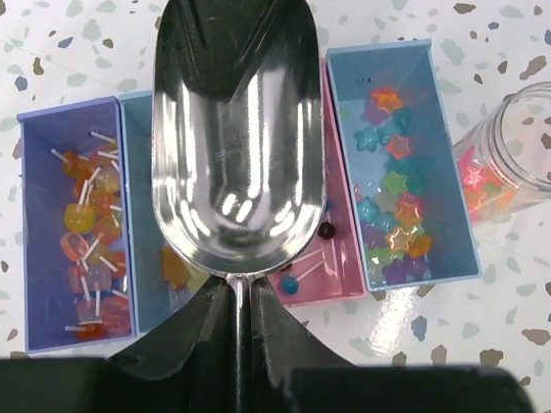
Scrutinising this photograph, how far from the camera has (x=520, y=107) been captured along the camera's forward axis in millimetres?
227

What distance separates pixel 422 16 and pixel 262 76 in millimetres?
302

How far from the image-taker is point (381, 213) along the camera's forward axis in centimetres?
32.2

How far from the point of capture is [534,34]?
14.37 inches

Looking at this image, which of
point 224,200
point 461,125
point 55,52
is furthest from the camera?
point 55,52

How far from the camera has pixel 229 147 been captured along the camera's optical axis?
134 mm

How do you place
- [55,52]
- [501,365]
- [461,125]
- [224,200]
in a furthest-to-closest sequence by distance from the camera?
[55,52] → [461,125] → [501,365] → [224,200]

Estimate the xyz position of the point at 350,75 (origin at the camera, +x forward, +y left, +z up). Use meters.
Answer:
(0.309, -0.058, 0.100)

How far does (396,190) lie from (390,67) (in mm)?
95

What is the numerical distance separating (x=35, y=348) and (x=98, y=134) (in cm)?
16.3

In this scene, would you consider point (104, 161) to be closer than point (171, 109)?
No

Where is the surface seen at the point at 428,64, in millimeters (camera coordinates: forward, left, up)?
(285, -108, 100)

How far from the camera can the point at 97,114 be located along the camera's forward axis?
0.287 m

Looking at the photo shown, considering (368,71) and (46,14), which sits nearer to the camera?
(368,71)

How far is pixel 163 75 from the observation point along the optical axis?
5.30 inches

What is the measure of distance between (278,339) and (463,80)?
0.346m

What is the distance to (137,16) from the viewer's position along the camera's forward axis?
0.380 m

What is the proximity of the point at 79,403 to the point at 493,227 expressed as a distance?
353 millimetres

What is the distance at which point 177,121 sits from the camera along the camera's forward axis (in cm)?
13.4

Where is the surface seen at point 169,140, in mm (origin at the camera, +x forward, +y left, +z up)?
(133, 36, 22)

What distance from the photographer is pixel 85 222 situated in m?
0.309

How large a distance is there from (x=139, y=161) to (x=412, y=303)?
0.784 ft

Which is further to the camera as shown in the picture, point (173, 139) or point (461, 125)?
point (461, 125)
